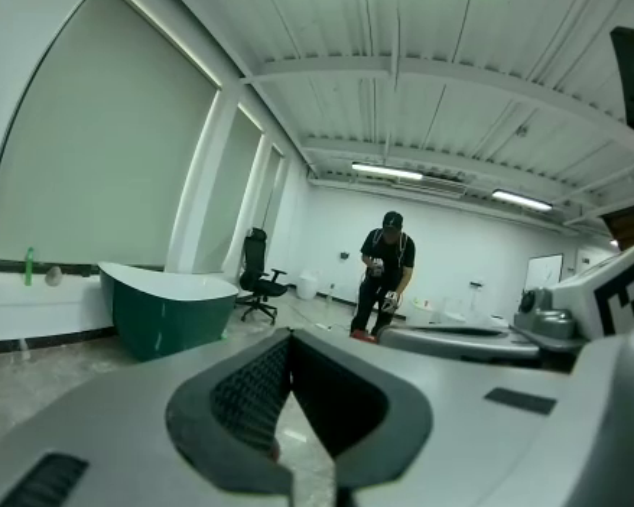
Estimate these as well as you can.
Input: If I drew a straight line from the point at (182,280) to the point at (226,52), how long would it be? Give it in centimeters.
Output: 241.3 cm
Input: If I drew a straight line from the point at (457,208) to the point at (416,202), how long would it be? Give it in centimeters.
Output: 93.4 cm
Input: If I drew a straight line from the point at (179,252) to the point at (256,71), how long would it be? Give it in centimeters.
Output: 212.7 cm
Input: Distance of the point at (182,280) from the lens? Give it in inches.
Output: 72.5 in
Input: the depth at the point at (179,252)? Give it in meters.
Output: 1.918 m
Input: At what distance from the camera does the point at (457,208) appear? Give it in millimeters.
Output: 4442 mm
